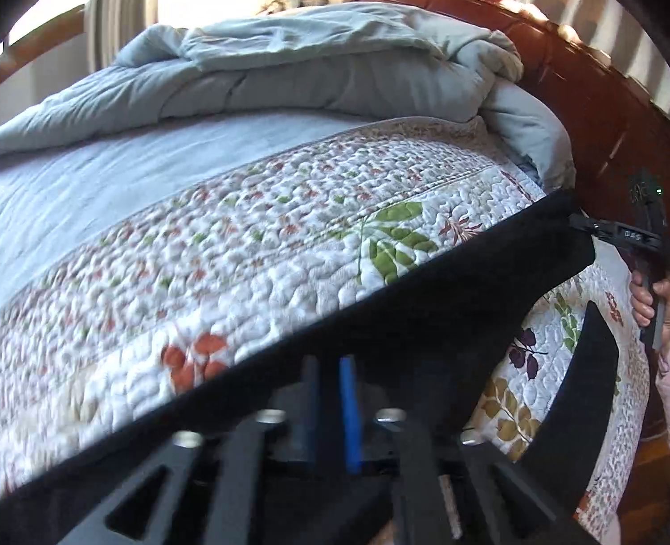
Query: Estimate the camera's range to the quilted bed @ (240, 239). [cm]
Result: I'd estimate 26.2 cm.
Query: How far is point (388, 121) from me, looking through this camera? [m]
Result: Approximately 0.425 m.
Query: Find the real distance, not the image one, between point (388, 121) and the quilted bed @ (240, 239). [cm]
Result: It's about 34.3 cm.
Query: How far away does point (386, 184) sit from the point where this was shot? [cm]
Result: 34.1 cm from the camera.
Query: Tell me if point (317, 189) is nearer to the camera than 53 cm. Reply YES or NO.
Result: YES
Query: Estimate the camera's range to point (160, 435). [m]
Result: About 0.137 m from the camera.
